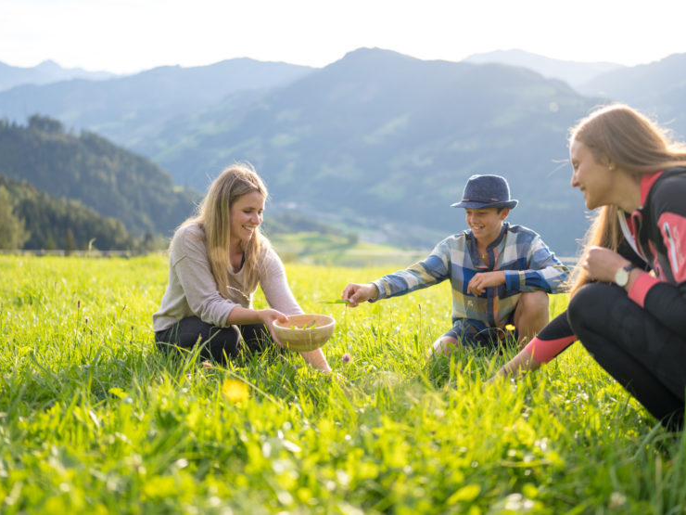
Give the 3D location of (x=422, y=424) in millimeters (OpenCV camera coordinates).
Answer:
(329, 693, 2222)

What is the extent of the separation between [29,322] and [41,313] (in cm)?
73

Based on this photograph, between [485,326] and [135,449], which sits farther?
[485,326]

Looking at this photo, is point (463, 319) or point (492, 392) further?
point (463, 319)

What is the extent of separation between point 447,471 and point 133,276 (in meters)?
7.83

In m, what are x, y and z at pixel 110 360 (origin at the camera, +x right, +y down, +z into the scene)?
(-1.50, 0.67, 3.47)

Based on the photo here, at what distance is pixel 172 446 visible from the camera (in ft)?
6.92

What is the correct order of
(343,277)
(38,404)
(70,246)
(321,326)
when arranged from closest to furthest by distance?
(38,404)
(321,326)
(343,277)
(70,246)

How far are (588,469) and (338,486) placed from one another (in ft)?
3.24

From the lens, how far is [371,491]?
1.93 m

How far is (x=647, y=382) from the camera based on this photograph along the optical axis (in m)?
2.42

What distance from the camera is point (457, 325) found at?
3.94 m

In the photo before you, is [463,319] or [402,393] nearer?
[402,393]

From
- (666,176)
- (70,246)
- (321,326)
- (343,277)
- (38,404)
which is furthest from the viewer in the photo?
(70,246)

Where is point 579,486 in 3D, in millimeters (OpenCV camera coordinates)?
(872, 844, 1969)

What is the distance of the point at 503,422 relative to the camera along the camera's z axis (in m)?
2.25

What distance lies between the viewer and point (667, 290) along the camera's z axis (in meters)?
2.17

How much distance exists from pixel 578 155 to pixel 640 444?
1.33 m

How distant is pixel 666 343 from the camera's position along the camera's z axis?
7.36 feet

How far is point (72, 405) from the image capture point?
2.37 meters

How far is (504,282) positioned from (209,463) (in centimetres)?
225

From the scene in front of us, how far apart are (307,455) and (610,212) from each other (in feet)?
6.25

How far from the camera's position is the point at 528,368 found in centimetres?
294
